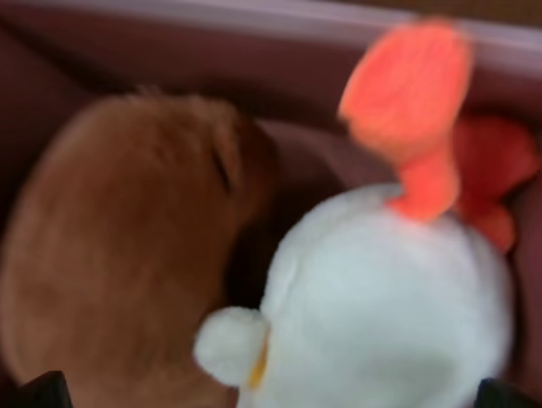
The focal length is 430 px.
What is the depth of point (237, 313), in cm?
12.6
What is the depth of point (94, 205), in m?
0.11
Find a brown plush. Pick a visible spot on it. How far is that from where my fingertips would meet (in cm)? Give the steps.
Where the fingertips would meet: pixel (278, 394), depth ≈ 9.5 cm
Brown plush: pixel (148, 187), depth ≈ 11.3 cm
Forward = object depth - fingertip depth = 11.3 - 9.5 = 1.8 cm
Right of the fingertips ≈ -3.4 cm
Down from the fingertips ≈ -4.8 cm
Distance = √(forward² + right² + down²) = √(1.8² + (-3.4)² + (-4.8)²) = 6.2 cm
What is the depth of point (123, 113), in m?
0.12
